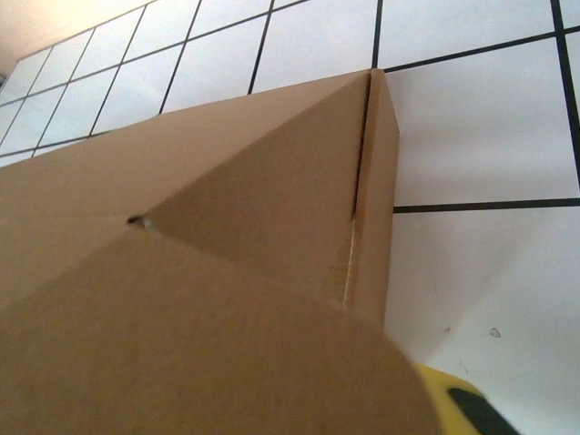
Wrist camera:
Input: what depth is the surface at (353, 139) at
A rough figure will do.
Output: 14 centimetres or so.
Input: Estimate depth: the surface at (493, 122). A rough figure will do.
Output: I'd say 19 centimetres.
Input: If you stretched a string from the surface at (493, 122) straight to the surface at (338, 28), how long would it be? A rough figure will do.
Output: Estimated: 14 centimetres.
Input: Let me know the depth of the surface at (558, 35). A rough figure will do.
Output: I'd estimate 19 centimetres.
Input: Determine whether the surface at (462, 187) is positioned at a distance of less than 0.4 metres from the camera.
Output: yep
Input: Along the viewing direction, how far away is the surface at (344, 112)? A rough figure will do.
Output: It's roughly 13 centimetres from the lens.
